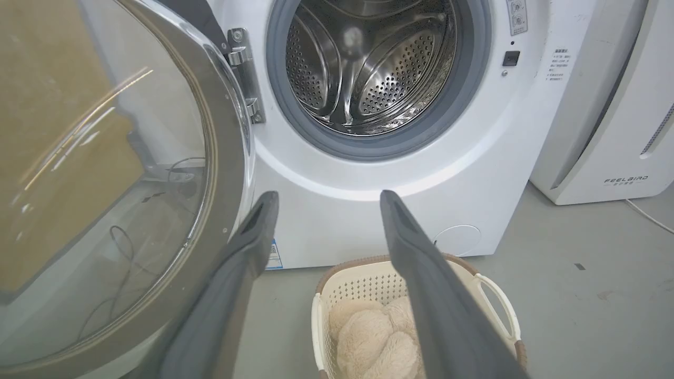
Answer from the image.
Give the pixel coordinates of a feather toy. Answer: Not in this picture.
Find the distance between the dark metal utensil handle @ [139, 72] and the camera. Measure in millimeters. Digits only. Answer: Not in this picture.
